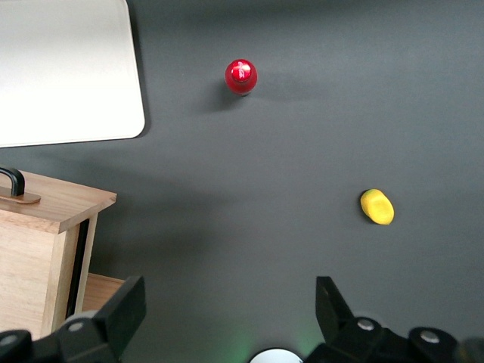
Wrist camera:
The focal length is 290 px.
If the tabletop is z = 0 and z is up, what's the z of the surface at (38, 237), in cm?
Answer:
20.3 cm
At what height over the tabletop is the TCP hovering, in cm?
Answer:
46.0 cm
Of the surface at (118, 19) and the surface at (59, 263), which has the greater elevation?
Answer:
The surface at (59, 263)
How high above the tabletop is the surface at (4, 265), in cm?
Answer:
20.5 cm
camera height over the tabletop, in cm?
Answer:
59.9 cm
